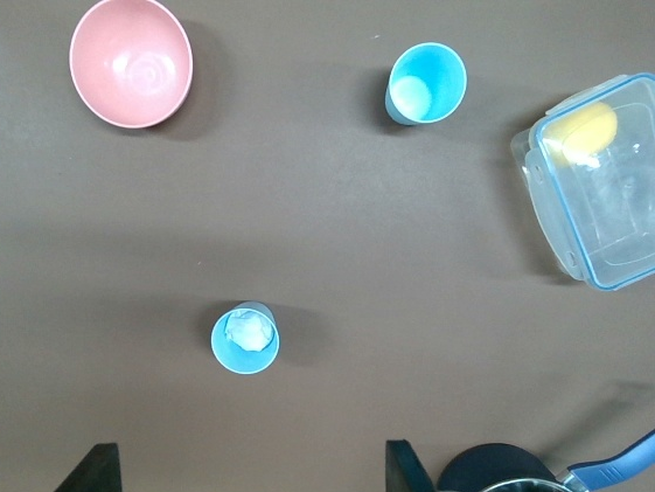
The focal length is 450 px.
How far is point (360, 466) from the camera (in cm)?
61.5
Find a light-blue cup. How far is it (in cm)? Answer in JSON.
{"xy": [427, 81], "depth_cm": 51.4}
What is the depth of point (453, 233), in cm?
55.3
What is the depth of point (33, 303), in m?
0.590
